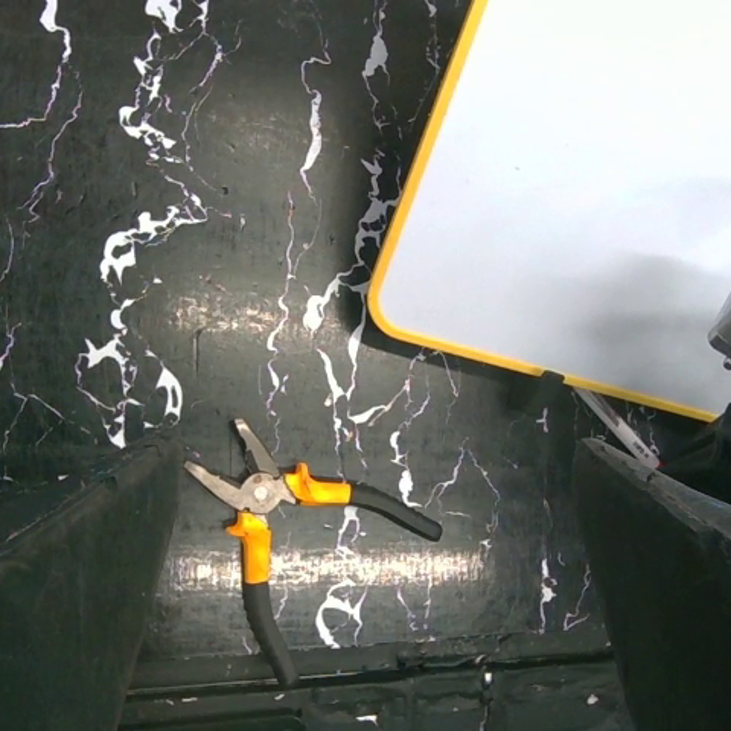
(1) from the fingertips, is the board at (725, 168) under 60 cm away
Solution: yes
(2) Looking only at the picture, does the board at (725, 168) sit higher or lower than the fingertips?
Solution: higher
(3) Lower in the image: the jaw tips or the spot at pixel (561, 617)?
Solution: the spot at pixel (561, 617)
